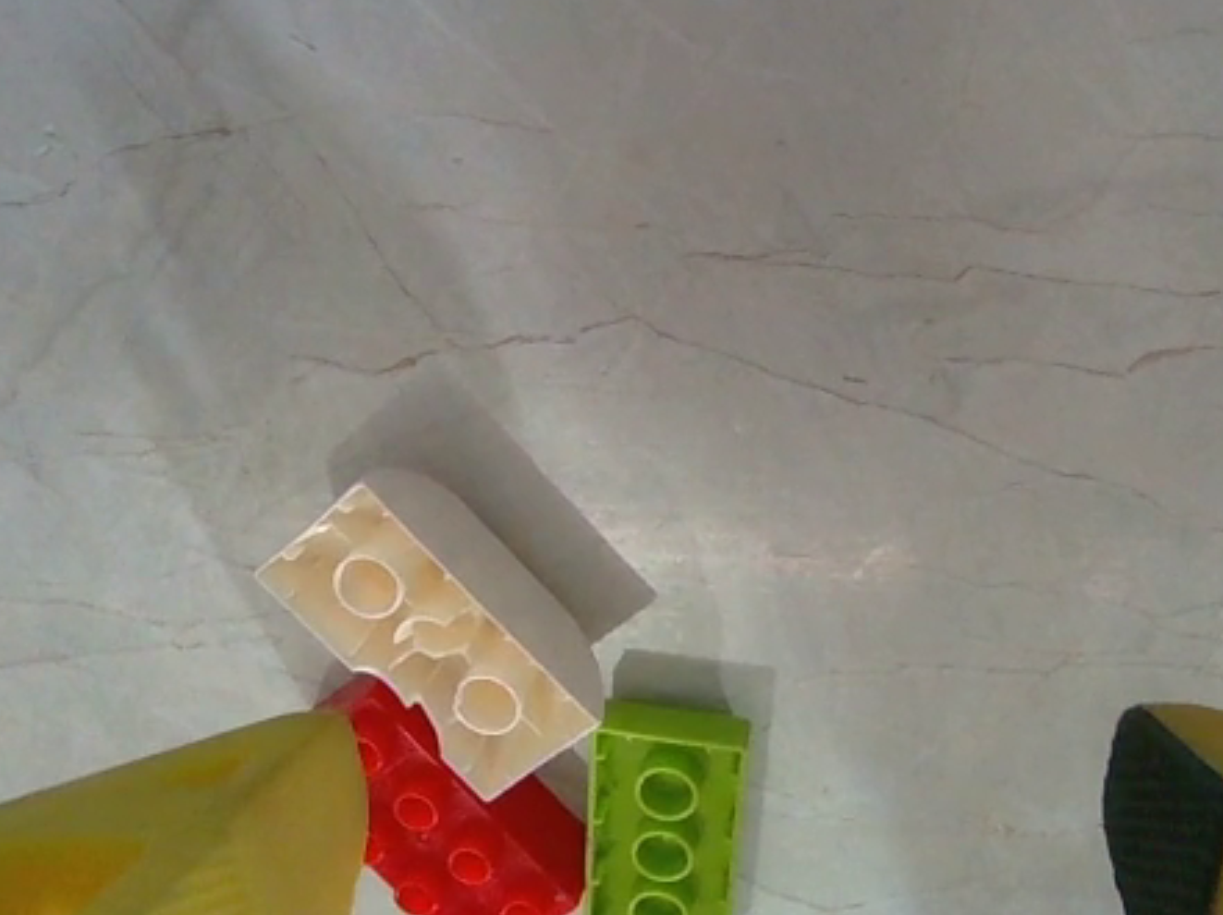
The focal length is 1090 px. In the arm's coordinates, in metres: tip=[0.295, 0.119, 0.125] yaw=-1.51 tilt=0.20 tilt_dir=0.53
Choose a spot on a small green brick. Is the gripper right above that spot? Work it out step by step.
Small green brick: at (664, 833)
Where the gripper would land: (790, 378)
Offset right in the image ≈ -0.026 m
Offset up in the image ≈ -0.096 m
Image right, in the arm's axes = (cos(yaw), sin(yaw)) = (cos(-1.51), sin(-1.51)) = (0.061, -0.998)
Image up, in the arm's axes = (-sin(yaw), cos(yaw)) = (0.998, 0.061)
Move = offset right × image right + offset up × image up = -0.026 × (0.061, -0.998) + (-0.096) × (0.998, 0.061) = (-0.097, 0.020) m
Target = tip + move = (0.295, 0.119) + (-0.097, 0.020) = (0.198, 0.139) m
Distance to move = √((-0.097)² + 0.020²) = 0.099 m
Lined up (within 0.02 m)? 0.099 ≥ 0.02, so no
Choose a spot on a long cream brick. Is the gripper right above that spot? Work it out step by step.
Long cream brick: at (434, 633)
Where the gripper would land: (790, 378)
Offset right in the image ≈ -0.067 m
Offset up in the image ≈ -0.046 m
Image right, in the arm's axes = (cos(yaw), sin(yaw)) = (cos(-1.51), sin(-1.51)) = (0.061, -0.998)
Image up, in the arm's axes = (-sin(yaw), cos(yaw)) = (0.998, 0.061)
Move = offset right × image right + offset up × image up = -0.067 × (0.061, -0.998) + (-0.046) × (0.998, 0.061) = (-0.050, 0.064) m
Target = tip + move = (0.295, 0.119) + (-0.050, 0.064) = (0.245, 0.183) m
Distance to move = √((-0.050)² + 0.064²) = 0.081 m
Lined up (within 0.02 m)? 0.081 ≥ 0.02, so no
